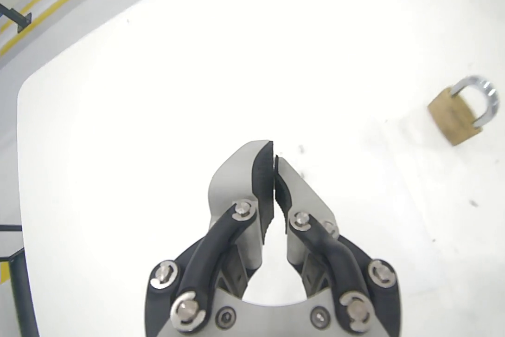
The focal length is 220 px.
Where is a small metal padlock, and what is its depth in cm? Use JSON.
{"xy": [450, 112], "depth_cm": 18.3}
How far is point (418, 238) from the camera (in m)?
0.18
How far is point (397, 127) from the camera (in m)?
0.21
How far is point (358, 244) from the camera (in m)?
0.19
